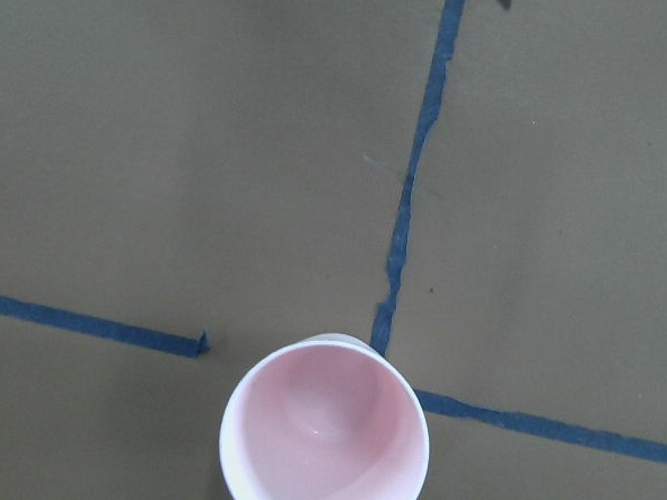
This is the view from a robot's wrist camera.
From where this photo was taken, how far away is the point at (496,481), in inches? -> Approx. 10.7 inches
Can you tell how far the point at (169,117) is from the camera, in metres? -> Approx. 0.284 metres
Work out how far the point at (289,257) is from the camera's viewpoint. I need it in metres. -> Approx. 0.280 metres
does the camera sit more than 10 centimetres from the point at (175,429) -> Yes
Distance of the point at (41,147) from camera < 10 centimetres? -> No
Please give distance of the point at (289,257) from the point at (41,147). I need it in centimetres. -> Approx. 14.8 centimetres
